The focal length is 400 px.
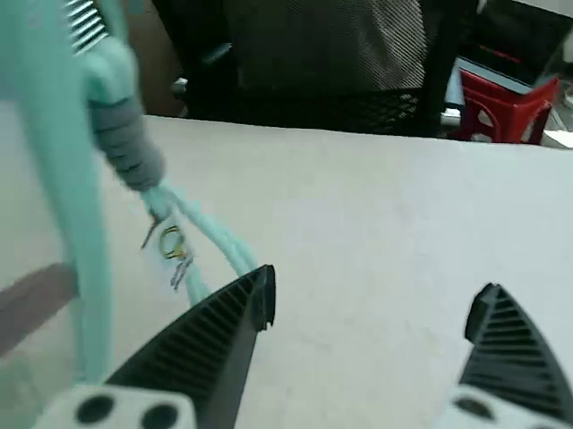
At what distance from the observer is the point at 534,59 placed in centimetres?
105.5

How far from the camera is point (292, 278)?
1.108 feet

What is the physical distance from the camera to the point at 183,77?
752mm

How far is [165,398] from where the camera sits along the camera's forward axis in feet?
0.250

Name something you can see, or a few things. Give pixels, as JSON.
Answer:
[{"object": "cord", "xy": [232, 249]}]

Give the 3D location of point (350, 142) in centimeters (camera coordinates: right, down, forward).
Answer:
(6.3, -8.2, 45.9)

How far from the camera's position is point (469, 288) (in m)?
0.328

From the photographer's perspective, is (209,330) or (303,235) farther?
(303,235)

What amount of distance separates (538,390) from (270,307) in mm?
78

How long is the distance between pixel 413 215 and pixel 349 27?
297mm

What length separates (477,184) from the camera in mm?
409

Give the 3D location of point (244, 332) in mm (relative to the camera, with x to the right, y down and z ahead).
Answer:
(-13, 32, 108)

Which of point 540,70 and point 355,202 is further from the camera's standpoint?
point 540,70

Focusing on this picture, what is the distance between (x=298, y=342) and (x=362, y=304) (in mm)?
60

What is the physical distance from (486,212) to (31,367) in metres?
0.398

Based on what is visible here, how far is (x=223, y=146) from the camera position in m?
0.460

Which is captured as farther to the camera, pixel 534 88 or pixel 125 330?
pixel 534 88

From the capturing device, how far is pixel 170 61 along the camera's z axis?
121.6 centimetres
